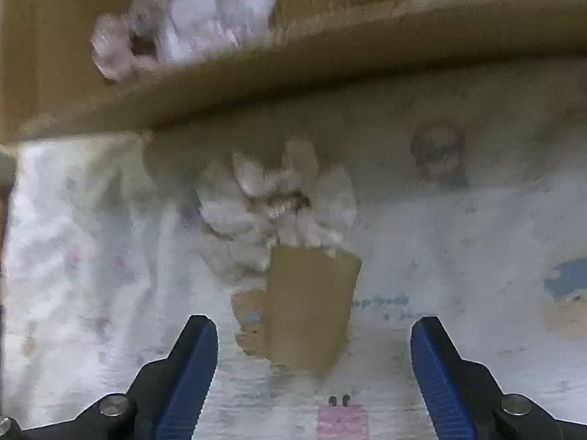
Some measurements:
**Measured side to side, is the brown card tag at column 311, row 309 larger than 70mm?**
No

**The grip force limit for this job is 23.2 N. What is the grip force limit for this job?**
23.2 N

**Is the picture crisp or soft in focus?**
The picture is soft and rather blurry overall.

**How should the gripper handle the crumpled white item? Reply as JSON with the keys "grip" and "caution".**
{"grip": "close gently around the bunched folds", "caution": "avoid pinching the covering underneath"}

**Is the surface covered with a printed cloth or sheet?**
Yes, a pale covering with faded printed pictures lies under the objects.

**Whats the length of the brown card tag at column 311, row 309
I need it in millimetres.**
46mm

